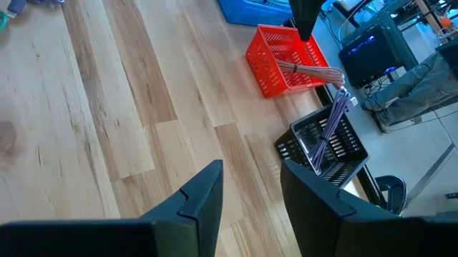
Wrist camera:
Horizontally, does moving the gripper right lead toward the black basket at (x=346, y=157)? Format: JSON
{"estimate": true}
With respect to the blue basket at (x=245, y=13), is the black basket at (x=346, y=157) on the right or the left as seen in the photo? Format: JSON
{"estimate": "right"}
